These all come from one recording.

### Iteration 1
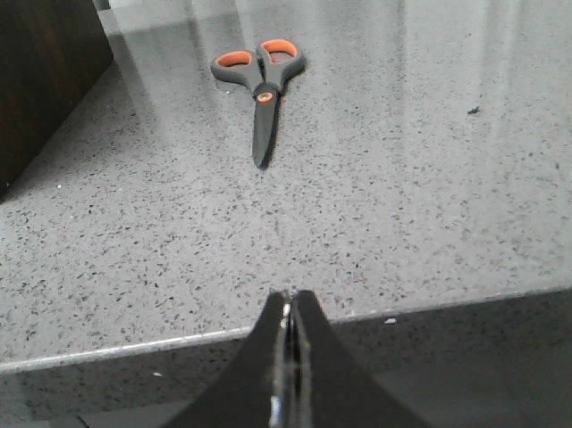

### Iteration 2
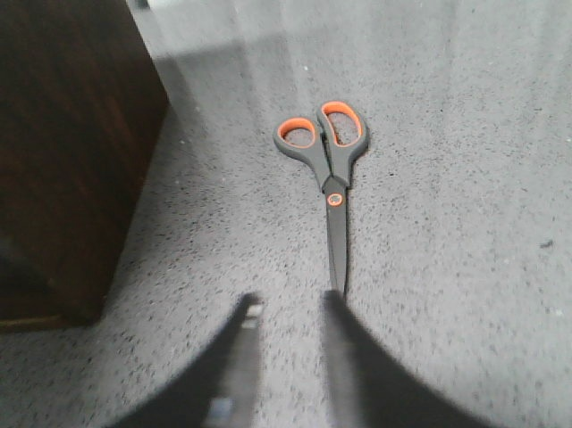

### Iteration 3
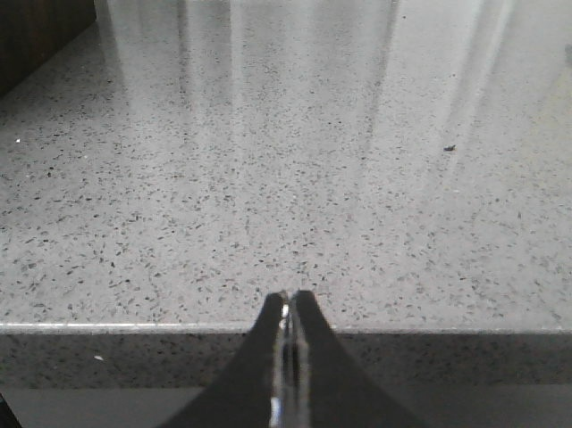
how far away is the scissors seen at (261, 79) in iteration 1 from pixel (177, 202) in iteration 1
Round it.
They're about 0.14m apart.

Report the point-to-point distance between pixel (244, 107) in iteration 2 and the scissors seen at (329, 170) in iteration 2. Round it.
Looks like 0.14m.

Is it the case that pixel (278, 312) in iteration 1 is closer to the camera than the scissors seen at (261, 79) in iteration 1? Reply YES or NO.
YES

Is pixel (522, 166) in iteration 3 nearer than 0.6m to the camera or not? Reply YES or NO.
YES

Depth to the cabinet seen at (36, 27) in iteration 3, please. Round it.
Maybe 0.33m.

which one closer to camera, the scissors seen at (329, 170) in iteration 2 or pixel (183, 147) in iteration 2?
The scissors seen at (329, 170) in iteration 2 is closer.

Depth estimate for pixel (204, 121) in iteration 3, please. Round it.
I'd say 0.29m.

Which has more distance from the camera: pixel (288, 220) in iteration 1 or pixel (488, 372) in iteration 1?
I'd go with pixel (288, 220) in iteration 1.

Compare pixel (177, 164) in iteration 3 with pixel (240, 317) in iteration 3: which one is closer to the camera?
Pixel (240, 317) in iteration 3 is nearer.

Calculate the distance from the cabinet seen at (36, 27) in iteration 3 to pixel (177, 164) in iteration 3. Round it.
The distance is about 0.19m.

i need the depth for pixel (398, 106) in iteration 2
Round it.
The camera is 0.40m from pixel (398, 106) in iteration 2.

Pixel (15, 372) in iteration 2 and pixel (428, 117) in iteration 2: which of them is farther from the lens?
Pixel (428, 117) in iteration 2 is further.

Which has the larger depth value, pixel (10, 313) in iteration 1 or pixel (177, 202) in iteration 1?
It would be pixel (177, 202) in iteration 1.

